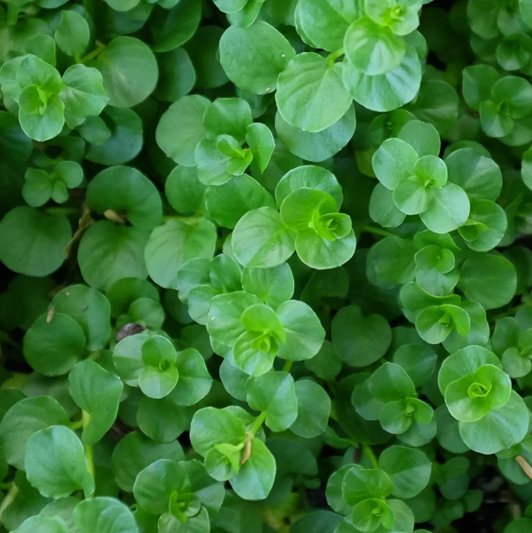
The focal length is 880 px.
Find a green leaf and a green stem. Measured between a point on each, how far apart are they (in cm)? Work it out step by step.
Green leaf: at (95, 398), depth ≈ 23.8 cm
Green stem: at (88, 447), depth ≈ 24.2 cm
Gap across the image ≈ 1.4 cm
Depth gap = 24.2 - 23.8 = 0.4 cm
Straight-line distance = √(gap across the image² + depth gap²) = √(1.4² + 0.4²) = 1.5 cm
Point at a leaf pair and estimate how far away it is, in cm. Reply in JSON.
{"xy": [263, 330], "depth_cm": 22.7}
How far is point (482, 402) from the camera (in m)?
0.24
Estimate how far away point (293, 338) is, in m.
0.23
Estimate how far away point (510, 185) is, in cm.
27.2
